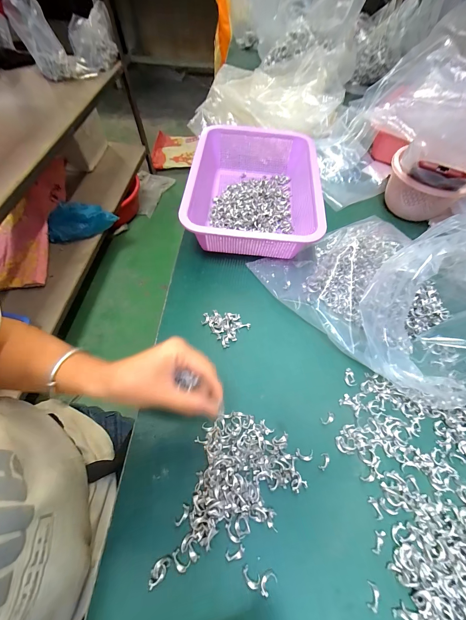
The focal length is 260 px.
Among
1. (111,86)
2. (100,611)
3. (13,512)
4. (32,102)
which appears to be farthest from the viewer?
(111,86)

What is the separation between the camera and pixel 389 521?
27.4cm

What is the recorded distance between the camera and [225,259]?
0.45m

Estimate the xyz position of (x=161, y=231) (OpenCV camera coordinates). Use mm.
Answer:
(-395, -434, 1408)

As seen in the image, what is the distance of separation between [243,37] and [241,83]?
0.28m

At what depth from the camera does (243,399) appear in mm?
331

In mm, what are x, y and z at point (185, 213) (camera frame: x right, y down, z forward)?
(-70, -143, 377)

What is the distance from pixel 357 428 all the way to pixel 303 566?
0.15 meters

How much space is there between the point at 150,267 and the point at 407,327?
44.11 inches

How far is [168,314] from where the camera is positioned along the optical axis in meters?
0.39

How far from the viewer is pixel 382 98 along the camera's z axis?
523mm

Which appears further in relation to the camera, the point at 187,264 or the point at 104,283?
the point at 104,283

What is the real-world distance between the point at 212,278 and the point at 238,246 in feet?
0.22

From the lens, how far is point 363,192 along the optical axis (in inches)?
21.52

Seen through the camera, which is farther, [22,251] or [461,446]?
[22,251]

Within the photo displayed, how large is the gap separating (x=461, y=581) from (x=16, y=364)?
49.5 cm

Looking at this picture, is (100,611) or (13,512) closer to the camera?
(13,512)

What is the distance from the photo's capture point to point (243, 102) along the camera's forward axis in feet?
1.82

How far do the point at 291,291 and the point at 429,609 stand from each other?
0.36m

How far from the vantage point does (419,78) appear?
0.49 m

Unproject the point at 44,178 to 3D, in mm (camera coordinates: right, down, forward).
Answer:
(-824, -574, 1114)

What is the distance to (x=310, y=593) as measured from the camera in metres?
0.25

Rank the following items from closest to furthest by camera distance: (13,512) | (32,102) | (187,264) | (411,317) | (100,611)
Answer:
1. (13,512)
2. (100,611)
3. (411,317)
4. (187,264)
5. (32,102)
